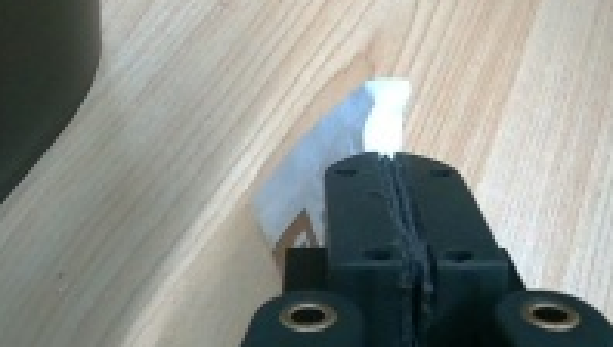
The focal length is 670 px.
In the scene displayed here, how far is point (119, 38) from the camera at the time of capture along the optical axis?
0.532 ft

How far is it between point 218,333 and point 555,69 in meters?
0.126

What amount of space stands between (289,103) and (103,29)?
46mm

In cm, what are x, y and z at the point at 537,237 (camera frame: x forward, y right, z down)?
(16.1, 5.7, 1.6)

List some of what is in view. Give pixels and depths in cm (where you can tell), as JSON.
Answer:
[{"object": "white sachet", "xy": [314, 159]}, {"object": "wooden table", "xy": [549, 44], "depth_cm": 19.9}]

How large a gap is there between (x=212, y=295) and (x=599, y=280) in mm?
93

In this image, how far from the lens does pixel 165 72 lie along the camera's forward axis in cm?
16.0

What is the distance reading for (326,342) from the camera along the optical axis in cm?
7.1

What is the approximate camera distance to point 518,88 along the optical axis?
0.186 metres

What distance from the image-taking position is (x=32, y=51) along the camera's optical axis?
0.118 m

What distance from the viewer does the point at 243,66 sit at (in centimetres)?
16.7

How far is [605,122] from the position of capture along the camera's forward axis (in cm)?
18.8

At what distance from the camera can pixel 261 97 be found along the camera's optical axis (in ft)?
0.535

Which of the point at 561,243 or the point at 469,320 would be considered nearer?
the point at 469,320

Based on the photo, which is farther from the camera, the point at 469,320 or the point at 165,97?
the point at 165,97

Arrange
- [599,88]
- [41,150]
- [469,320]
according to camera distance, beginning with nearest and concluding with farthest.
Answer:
1. [469,320]
2. [41,150]
3. [599,88]

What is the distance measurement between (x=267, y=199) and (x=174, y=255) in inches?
0.88

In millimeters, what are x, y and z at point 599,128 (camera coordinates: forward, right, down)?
(186, 82, -13)
